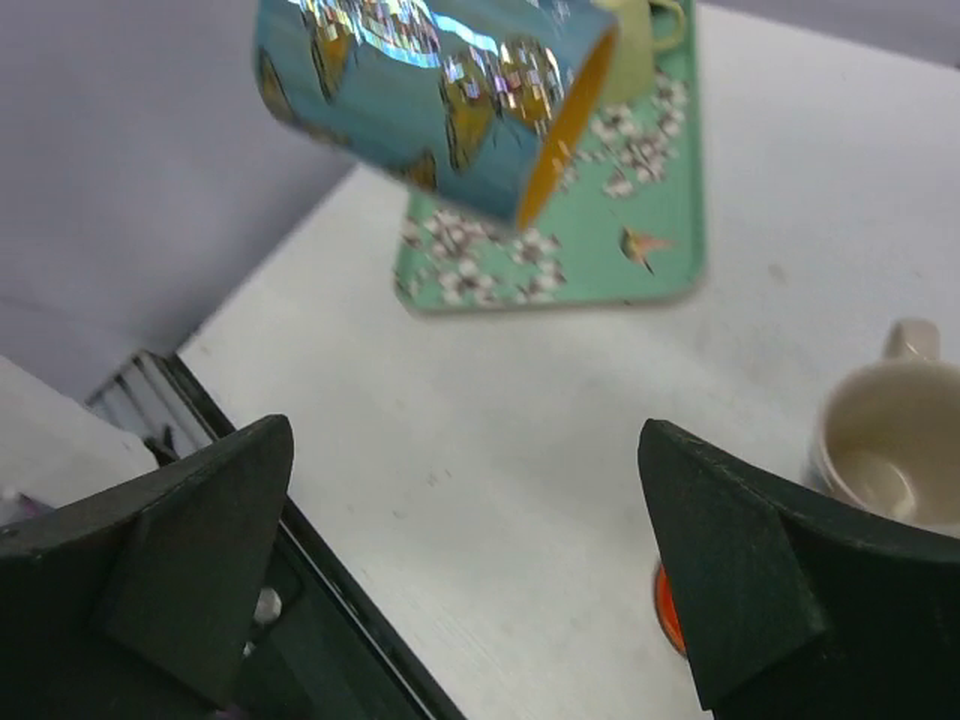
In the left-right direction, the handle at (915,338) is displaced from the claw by 254 millimetres right.
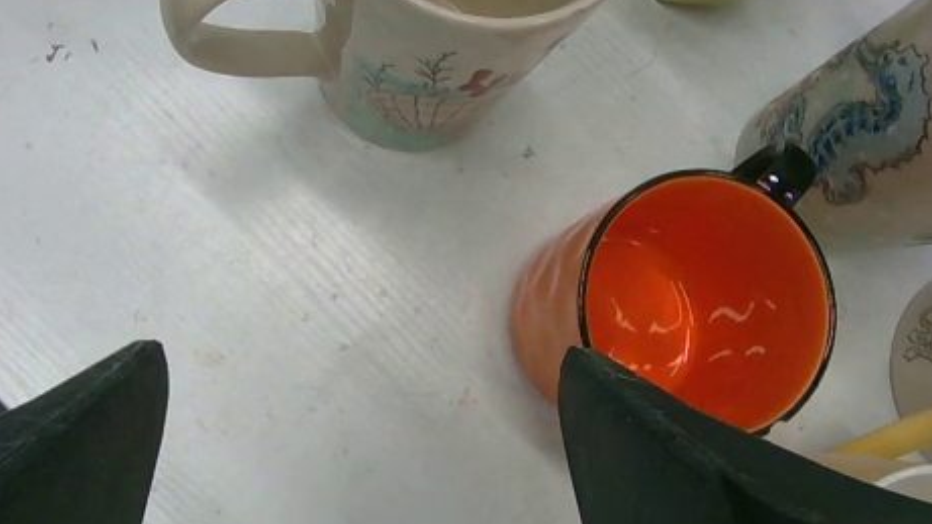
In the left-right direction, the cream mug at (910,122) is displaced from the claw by 168 millimetres right.
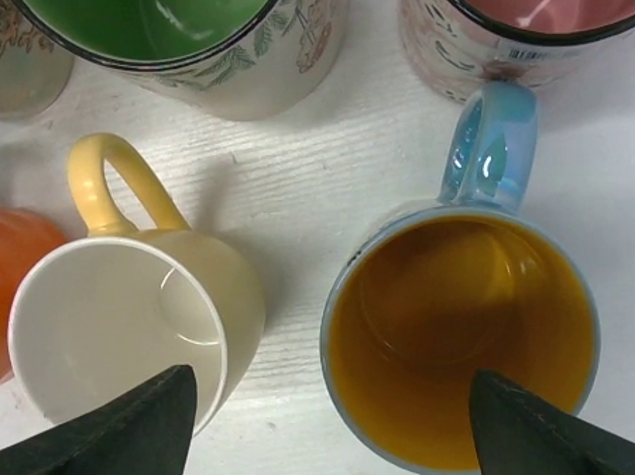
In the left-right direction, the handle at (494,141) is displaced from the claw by 49 millimetres right.
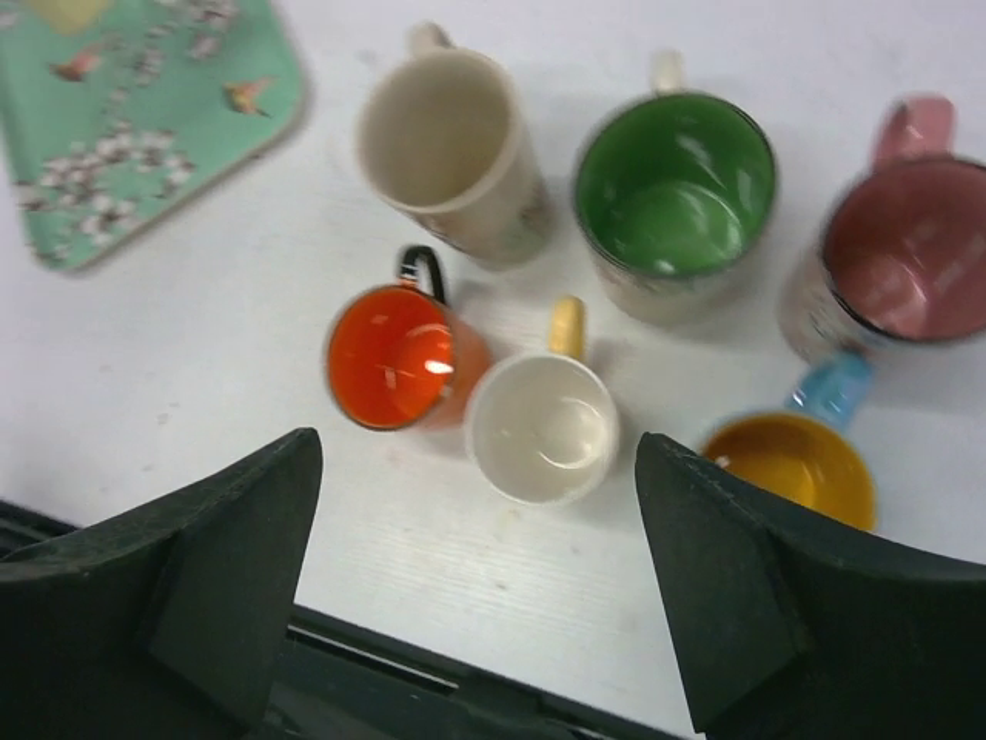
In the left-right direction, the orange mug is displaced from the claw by 58 millimetres left.
